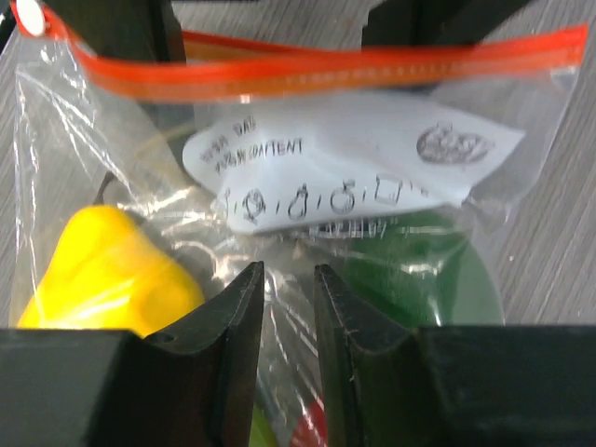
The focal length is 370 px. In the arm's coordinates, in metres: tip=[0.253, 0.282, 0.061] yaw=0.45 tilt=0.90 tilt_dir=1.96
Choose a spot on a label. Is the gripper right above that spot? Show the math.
Label: at (296, 162)
Spot straight below the gripper: (282, 263)
Gap right in the image ≈ 0.003 m
Gap up in the image ≈ 0.042 m
Image right, in the arm's axes = (cos(yaw), sin(yaw)) = (cos(0.45), sin(0.45)) = (0.900, 0.435)
Image up, in the arm's axes = (-sin(yaw), cos(yaw)) = (-0.435, 0.900)
Move = gap right × image right + gap up × image up = 0.003 × (0.900, 0.435) + 0.042 × (-0.435, 0.900) = (-0.016, 0.039) m
Target = tip + move = (0.253, 0.282) + (-0.016, 0.039) = (0.237, 0.321) m
Length of the move = √((-0.016)² + 0.039²) = 0.042 m
Lined up (within 0.02 m)? 0.042 ≥ 0.02, so no
